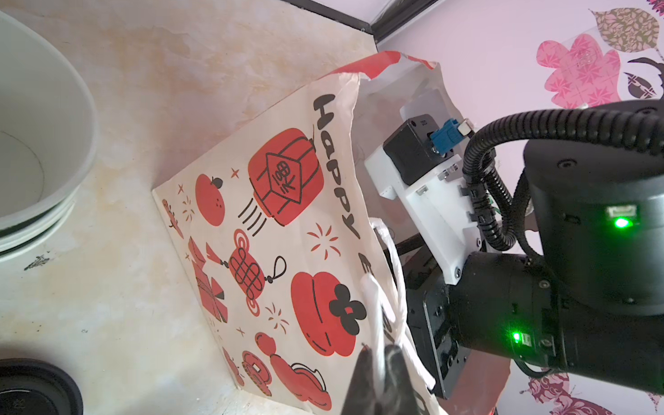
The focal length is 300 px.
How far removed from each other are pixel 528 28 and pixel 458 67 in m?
0.143

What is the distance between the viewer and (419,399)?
0.135 m

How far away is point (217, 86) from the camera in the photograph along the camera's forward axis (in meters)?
0.388

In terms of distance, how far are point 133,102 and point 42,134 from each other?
0.154 meters

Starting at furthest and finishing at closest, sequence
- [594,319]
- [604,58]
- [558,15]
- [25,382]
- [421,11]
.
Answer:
[421,11]
[558,15]
[604,58]
[25,382]
[594,319]

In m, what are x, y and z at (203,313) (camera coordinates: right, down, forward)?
(-0.125, 0.098, 0.332)

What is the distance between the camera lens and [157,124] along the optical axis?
33.6 cm

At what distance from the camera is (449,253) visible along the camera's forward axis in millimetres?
170

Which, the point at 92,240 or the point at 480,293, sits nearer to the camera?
the point at 480,293

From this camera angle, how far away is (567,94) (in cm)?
48.1

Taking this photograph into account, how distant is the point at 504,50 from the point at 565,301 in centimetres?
57.1

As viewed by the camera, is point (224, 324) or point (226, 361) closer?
point (224, 324)

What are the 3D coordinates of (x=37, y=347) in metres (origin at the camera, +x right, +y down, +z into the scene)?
(-0.208, 0.093, 0.257)

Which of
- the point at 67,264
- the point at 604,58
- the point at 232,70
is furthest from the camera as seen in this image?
the point at 604,58

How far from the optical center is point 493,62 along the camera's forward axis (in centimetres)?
55.6

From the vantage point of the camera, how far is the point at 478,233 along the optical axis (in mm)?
179

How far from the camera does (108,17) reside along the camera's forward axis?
1.066 feet

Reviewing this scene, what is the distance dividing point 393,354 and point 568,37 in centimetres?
63.4

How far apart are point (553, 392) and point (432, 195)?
2.334ft

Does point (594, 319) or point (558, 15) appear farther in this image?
point (558, 15)

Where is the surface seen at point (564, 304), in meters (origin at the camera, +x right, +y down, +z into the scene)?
(0.111, 0.044, 0.131)

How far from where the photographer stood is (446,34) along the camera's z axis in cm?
61.1

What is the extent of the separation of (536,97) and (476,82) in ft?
0.399
